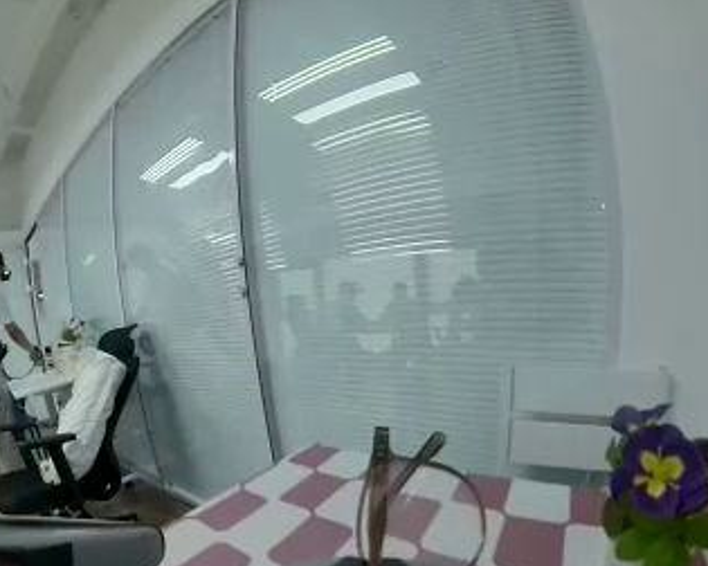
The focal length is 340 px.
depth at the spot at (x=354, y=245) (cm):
97.7
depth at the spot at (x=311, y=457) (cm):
48.1
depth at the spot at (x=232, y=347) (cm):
125.0
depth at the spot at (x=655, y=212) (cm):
58.2
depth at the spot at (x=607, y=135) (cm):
64.7
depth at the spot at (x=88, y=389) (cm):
123.0
